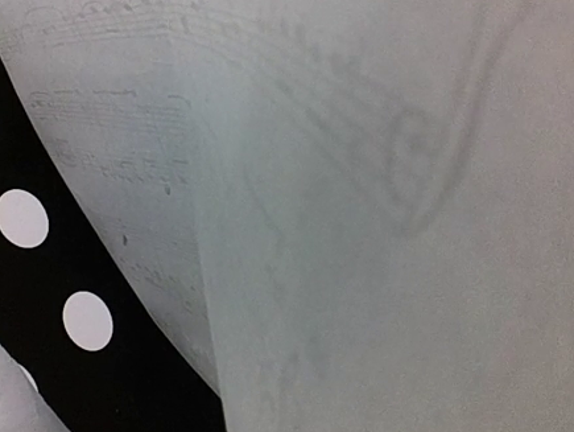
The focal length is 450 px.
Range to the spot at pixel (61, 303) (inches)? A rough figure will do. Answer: 5
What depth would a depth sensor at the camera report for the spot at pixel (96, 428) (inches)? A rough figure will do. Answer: 5
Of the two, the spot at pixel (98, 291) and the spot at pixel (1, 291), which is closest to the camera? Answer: spot at pixel (1, 291)
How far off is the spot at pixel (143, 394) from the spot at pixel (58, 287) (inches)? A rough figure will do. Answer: 2
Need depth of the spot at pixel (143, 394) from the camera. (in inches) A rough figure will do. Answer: 6
